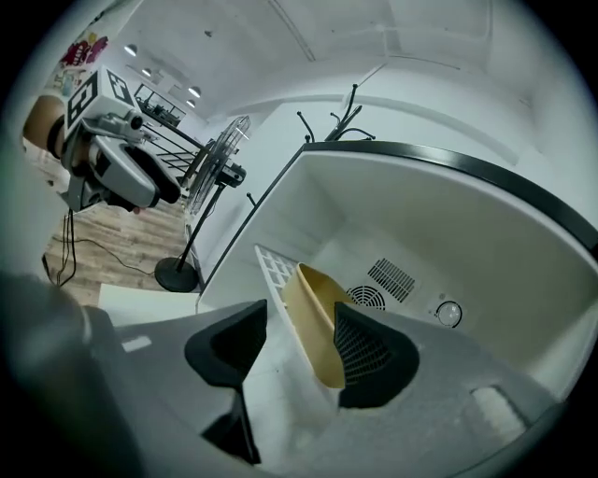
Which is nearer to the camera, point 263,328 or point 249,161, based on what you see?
point 263,328

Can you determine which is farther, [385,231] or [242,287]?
[242,287]

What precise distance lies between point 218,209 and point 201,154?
1.78 meters

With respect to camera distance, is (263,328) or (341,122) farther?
(341,122)

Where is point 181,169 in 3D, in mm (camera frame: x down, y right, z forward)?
(-1563, -2823, 2601)

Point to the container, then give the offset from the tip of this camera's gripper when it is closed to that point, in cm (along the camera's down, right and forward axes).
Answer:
[313,313], offset (2.7, 2.1, 2.6)

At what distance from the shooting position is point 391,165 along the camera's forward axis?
106 mm

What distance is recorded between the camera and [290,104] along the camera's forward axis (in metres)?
1.33

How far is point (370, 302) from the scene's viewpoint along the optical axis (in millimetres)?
230

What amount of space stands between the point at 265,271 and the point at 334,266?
176mm

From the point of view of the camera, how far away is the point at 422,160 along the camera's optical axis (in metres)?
0.08

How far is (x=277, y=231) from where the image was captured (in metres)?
0.28

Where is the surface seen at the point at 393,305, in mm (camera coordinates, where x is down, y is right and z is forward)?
(126, 166, 206)

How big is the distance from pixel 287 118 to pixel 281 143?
1.468 ft

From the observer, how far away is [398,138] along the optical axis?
594 millimetres

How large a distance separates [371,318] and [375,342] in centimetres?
1.2

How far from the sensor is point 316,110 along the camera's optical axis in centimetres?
101.4

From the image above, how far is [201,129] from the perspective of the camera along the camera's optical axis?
3.18 meters
